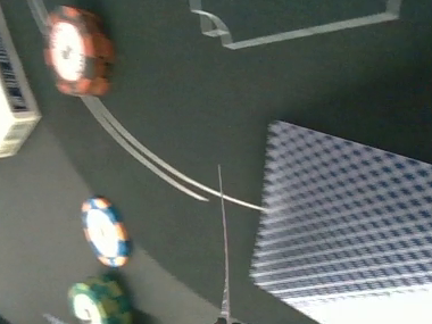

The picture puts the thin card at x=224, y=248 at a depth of one hundred seventy-six millimetres.
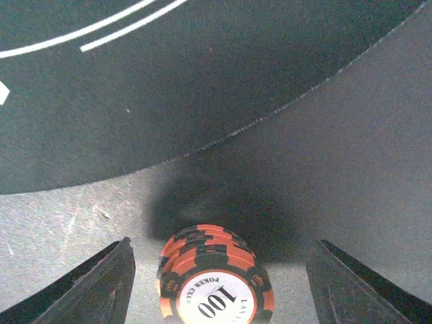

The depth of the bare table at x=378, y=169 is ninety-eight millimetres.
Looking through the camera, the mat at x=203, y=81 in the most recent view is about ninety-one millimetres away.
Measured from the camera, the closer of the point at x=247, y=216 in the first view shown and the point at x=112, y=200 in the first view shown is the point at x=247, y=216 in the first view shown.
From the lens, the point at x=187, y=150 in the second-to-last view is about one hundred eighty-two millimetres away.
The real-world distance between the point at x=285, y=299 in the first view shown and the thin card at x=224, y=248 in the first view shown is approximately thirty-three millimetres.
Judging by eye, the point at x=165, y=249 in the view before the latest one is two hundred six millimetres from the camera.
